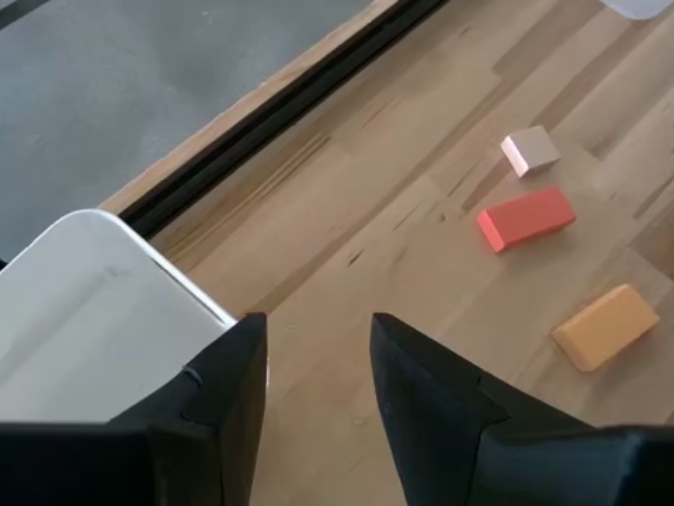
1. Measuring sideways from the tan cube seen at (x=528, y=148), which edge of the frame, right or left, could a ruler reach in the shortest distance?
right
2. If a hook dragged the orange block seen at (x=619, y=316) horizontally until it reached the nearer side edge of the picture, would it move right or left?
right
